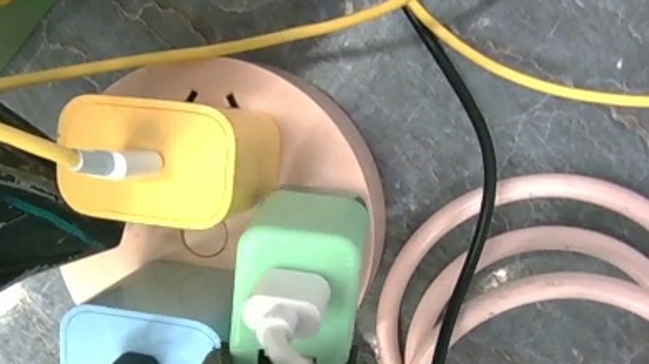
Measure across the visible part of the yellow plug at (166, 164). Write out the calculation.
True size ~ 2.7 cm
Edge pixels: (161, 225), (172, 102)
Size in the image = sqrt((172 - 161)**2 + (225 - 102)**2) = 123 px
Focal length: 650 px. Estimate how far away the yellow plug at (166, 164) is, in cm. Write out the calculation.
Distance = focal length * true size / size in the image = 650 * 2.7 / 123 = 14.3 cm
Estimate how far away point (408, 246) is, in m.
0.202
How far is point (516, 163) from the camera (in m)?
0.196
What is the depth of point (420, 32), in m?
0.190
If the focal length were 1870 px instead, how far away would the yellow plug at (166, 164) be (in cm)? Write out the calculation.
Distance = focal length * true size / size in the image = 1870 * 2.7 / 123 = 41.0 cm
